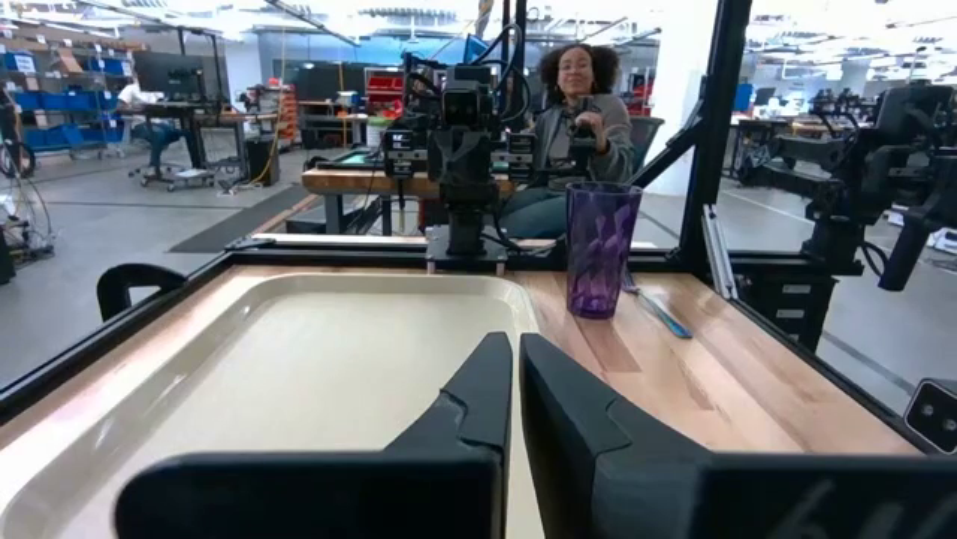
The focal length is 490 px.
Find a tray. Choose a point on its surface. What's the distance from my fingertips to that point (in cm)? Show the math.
Where the fingertips would meet: at (526, 358), depth ≈ 11.0 cm
Tray: at (320, 364), depth ≈ 47.5 cm
Ahead = object depth - fingertip depth = 47.5 - 11.0 = 36.5 cm
Right of the fingertips ≈ -16.9 cm
Down from the fingertips ≈ 7.1 cm
Distance = √(ahead² + right² + down²) = √(36.5² + (-16.9)² + 7.1²) = 40.8 cm
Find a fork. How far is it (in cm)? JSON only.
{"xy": [660, 309], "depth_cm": 62.1}
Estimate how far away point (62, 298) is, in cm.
247.5
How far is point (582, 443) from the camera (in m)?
0.06
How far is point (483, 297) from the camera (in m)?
0.65
